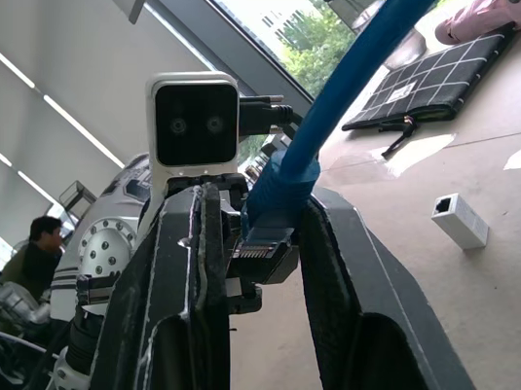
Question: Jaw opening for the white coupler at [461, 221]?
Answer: 24 mm

